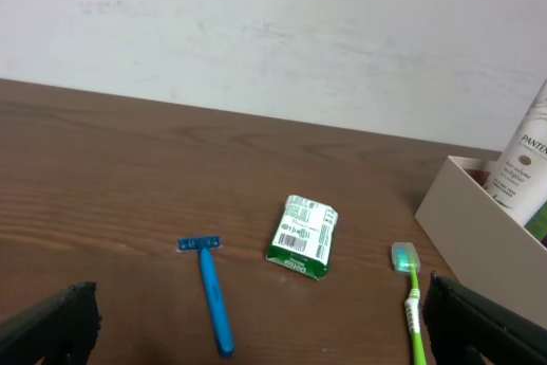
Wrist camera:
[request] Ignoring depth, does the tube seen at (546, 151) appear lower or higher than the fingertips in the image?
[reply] In the image, the tube seen at (546, 151) appears higher than the fingertips.
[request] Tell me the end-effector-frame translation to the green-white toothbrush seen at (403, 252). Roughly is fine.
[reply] It's 16 cm to the right, 16 cm down and 22 cm forward in the gripper's frame.
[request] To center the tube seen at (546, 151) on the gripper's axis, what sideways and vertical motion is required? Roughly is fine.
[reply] The in-plane displacement from the gripper axis to the tube seen at (546, 151) amounts to 26 cm to the right and 4 cm down.
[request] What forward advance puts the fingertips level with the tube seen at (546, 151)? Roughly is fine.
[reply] That'd be 21 cm.
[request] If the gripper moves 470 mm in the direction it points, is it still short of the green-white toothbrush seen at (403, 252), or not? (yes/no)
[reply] No
